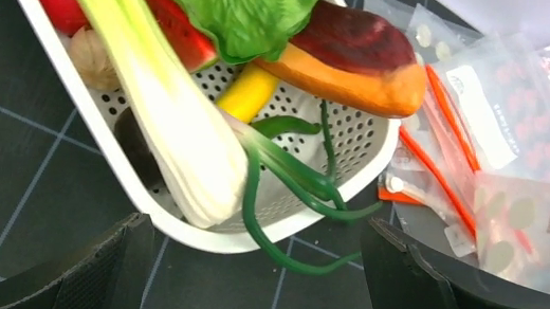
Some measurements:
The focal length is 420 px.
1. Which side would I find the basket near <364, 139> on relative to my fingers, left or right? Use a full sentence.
To grasp the basket near <364, 139>, the jaws have to slide right.
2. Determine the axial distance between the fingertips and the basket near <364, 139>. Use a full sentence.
In the gripper's forward direction, the gap from the tips to the basket near <364, 139> measures 172 millimeters.
